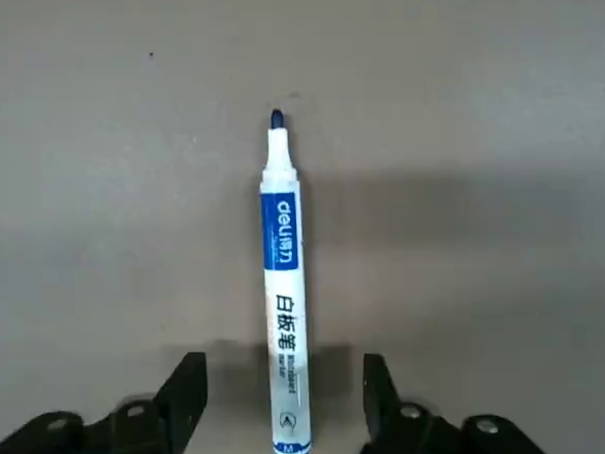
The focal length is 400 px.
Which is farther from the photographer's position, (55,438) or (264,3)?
(264,3)

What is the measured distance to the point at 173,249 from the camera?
0.160 metres

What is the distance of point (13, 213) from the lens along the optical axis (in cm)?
16.1

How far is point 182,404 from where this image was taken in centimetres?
11.8

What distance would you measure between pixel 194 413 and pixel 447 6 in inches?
6.70

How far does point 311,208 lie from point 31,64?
0.121 m

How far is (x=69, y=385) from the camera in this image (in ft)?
0.544

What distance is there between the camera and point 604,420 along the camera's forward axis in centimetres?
16.1

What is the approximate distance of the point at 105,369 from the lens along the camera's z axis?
165 mm

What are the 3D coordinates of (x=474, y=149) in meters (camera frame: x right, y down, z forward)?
(0.066, -0.030, 0.154)

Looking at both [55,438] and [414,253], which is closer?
[55,438]

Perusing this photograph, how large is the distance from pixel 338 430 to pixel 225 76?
0.491ft

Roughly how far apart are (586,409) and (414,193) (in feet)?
0.380

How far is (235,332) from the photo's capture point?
16.2 cm

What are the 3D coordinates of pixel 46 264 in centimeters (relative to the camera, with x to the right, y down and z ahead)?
(-10.4, 1.5, 16.2)

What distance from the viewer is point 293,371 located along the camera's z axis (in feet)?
0.489

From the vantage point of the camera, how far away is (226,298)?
16.1cm

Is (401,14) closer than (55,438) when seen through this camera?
No

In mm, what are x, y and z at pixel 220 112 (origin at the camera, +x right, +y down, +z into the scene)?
(-31, -44, 155)

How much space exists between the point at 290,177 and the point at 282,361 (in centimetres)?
6.8

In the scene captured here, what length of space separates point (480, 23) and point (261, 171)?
99mm
